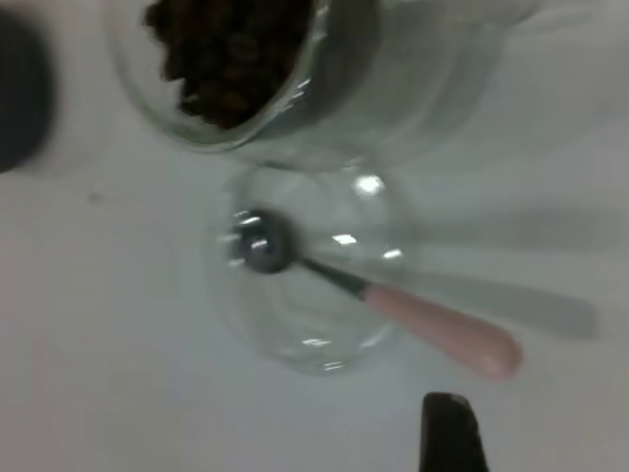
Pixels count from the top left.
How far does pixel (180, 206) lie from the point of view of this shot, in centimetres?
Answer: Depth: 32.5 centimetres.
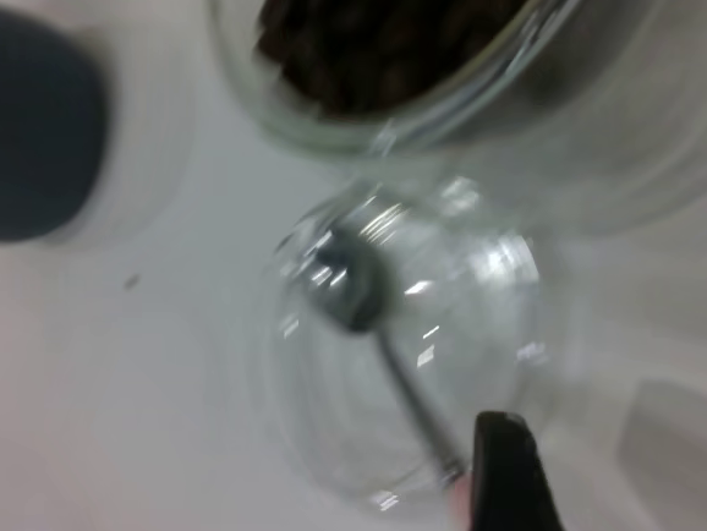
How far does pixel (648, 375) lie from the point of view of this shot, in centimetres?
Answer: Depth: 16.7 centimetres.
